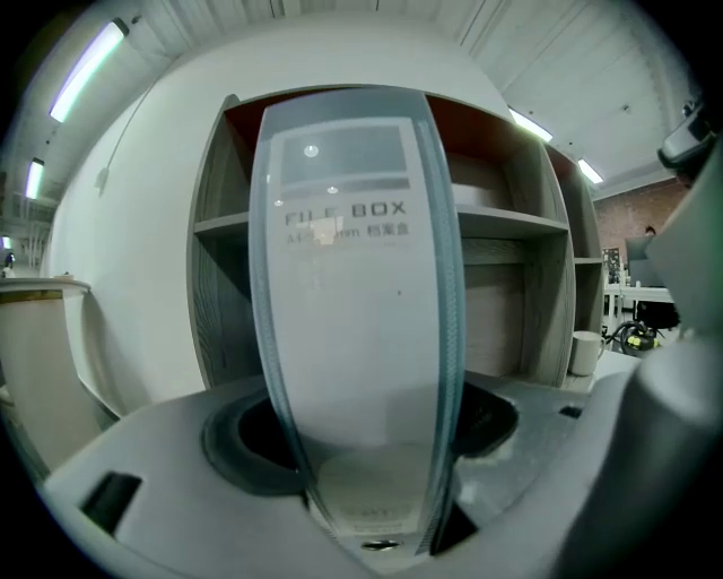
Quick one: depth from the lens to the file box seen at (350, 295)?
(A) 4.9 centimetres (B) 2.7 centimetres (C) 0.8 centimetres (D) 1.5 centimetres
(A) 4.9 centimetres
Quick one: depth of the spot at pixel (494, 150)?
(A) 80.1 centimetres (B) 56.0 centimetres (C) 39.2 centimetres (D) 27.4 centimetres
(D) 27.4 centimetres
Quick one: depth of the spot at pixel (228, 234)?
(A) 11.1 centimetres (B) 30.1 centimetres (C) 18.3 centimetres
(C) 18.3 centimetres
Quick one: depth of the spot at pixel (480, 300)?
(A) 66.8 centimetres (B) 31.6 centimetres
(B) 31.6 centimetres
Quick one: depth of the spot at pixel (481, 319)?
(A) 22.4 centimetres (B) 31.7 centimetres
(B) 31.7 centimetres
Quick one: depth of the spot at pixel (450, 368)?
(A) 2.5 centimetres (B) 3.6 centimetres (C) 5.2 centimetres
(C) 5.2 centimetres
